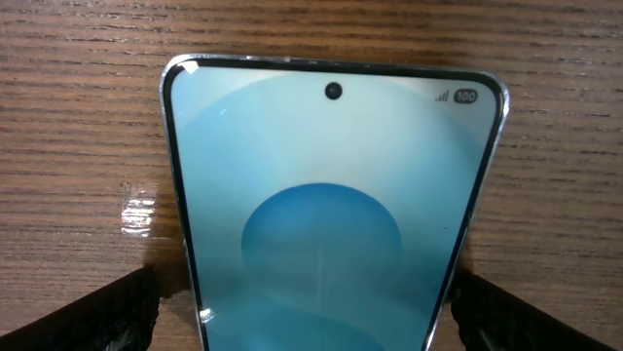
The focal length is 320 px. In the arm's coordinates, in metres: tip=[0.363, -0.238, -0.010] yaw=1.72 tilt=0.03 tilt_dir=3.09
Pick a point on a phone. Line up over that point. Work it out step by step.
Phone: pixel (332, 152)
Going straight down, the gripper lands at: (308, 288)
Error right in the image ~ 0.006 m
Error up in the image ~ 0.046 m
Image right, in the arm's axes = (cos(yaw), sin(yaw)) = (cos(1.72), sin(1.72)) = (-0.149, 0.989)
Image up, in the arm's axes = (-sin(yaw), cos(yaw)) = (-0.989, -0.149)
Move = error right * image right + error up * image up = 0.006 * (-0.149, 0.989) + 0.046 * (-0.989, -0.149) = (-0.046, -0.001) m
Target = tip + move = (0.363, -0.238) + (-0.046, -0.001) = (0.317, -0.239) m
Distance to move = sqrt((-0.046)**2 + (-0.001)**2) = 0.046 m
Lined up before moving (within 0.02 m)? 0.046 >= 0.02, so no
